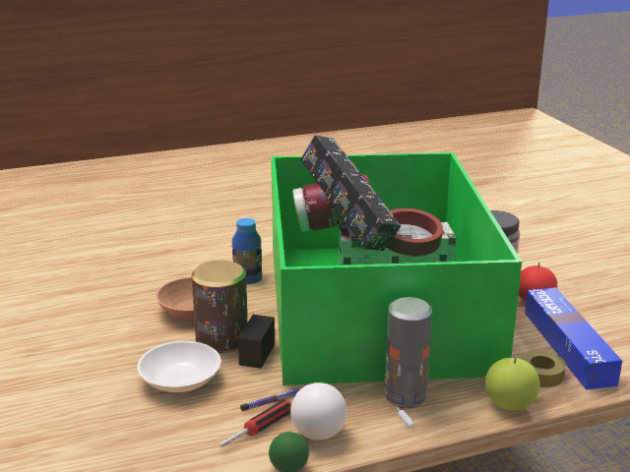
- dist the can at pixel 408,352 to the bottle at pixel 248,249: 395 mm
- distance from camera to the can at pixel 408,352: 1085 mm
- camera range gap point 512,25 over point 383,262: 808 mm
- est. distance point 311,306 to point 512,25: 1291 mm
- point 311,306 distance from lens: 1121 mm
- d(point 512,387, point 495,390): 22 mm
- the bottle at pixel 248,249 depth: 1393 mm
